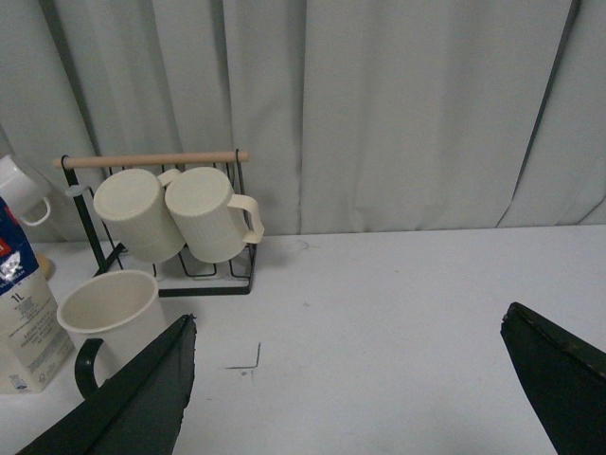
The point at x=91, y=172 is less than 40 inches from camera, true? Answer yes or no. yes
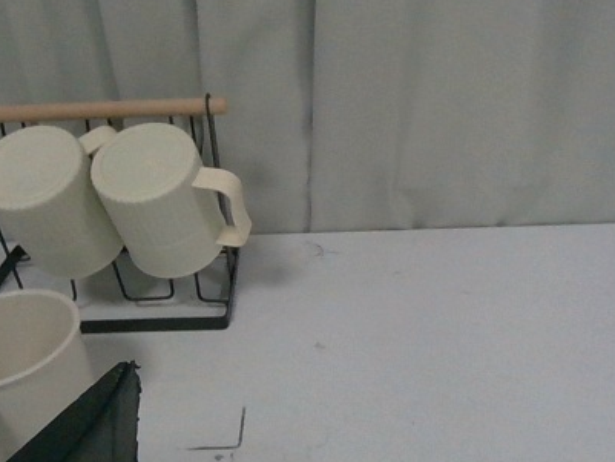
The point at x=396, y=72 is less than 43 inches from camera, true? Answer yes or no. yes
